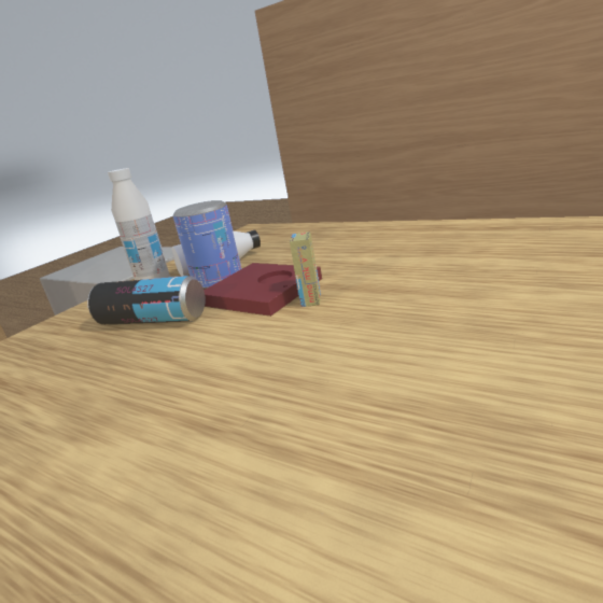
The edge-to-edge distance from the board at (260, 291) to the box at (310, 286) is 0.3 inches.
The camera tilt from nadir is 67 degrees.
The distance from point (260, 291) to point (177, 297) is 3.8 inches.
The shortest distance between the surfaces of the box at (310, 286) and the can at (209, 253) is 5.2 inches.
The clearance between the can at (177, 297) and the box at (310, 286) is 4.6 inches.
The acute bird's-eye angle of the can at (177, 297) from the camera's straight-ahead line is 72 degrees.
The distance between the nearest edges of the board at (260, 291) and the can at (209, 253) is 0.3 inches.
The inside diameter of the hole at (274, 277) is 1.8 inches.
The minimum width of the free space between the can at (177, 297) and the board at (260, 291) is 0.2 inches.
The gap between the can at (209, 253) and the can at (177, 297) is 2.5 inches.
